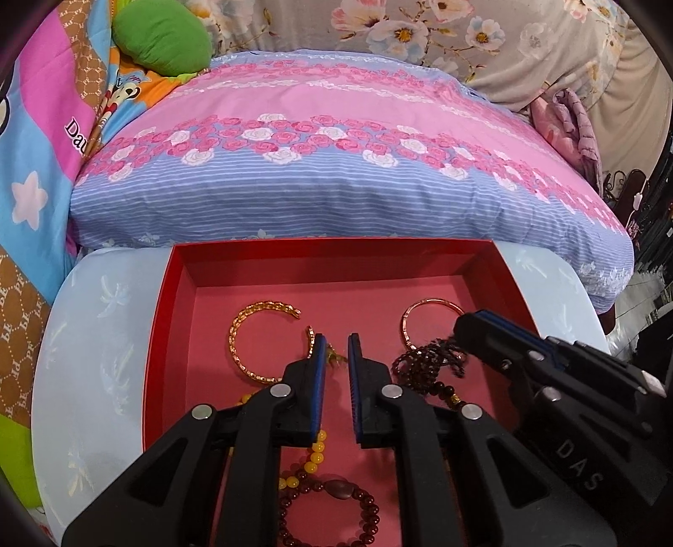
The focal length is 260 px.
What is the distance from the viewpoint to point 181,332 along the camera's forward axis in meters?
0.14

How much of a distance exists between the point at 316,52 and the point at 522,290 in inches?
35.96

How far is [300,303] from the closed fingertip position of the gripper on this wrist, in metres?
0.06

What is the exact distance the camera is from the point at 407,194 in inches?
9.65

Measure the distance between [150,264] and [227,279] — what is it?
0.297ft

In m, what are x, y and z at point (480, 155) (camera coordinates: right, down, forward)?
(0.227, -0.187, 0.332)

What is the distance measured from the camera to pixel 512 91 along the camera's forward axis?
0.66 meters

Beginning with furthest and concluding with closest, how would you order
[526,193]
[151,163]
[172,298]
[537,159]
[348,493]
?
[537,159] > [526,193] > [151,163] > [172,298] > [348,493]

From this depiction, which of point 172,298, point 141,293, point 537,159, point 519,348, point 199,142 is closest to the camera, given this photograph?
point 519,348

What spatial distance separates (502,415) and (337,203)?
234 millimetres

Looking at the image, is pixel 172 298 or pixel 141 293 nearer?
pixel 172 298

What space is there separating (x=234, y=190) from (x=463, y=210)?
240 millimetres

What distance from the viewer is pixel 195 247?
147 millimetres

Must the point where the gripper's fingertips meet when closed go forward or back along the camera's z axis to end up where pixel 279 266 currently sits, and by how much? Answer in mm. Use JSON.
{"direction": "forward", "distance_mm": 43}

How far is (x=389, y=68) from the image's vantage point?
616 mm

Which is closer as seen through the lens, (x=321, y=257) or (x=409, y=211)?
(x=321, y=257)

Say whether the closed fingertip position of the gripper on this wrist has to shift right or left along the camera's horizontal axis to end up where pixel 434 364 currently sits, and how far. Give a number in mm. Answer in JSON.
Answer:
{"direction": "right", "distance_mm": 67}

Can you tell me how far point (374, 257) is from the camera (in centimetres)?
18.1

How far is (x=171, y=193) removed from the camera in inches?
8.12

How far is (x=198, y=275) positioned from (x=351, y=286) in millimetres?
115

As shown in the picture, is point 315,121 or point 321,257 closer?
point 321,257

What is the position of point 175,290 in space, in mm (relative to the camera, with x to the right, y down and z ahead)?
(-102, 11, 141)

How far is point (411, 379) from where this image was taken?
15.8 centimetres

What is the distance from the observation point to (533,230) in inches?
11.05

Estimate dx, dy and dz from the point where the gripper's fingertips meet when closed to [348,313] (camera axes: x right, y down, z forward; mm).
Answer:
(8, -6, 55)

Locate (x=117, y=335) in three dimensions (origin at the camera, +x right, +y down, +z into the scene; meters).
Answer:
(-0.174, 0.049, 0.147)

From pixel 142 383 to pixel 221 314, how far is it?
82mm
